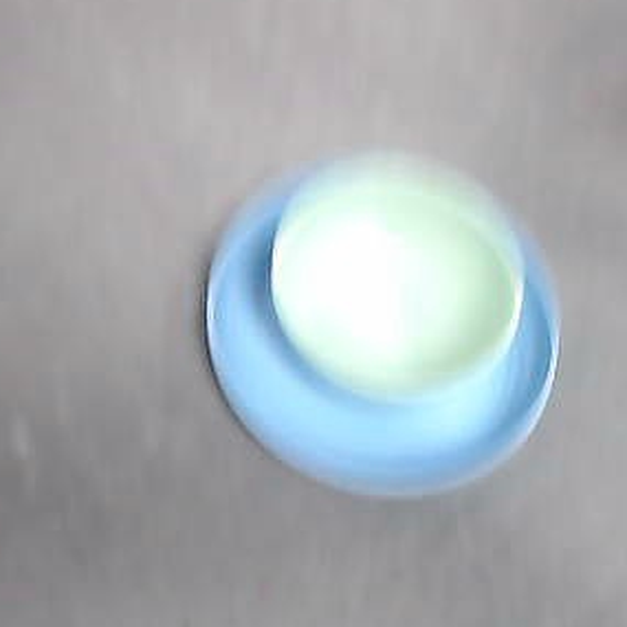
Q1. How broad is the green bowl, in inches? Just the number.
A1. 5.6

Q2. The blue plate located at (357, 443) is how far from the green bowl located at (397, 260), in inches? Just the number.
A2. 4.8

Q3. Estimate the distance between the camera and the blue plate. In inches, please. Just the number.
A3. 21.3

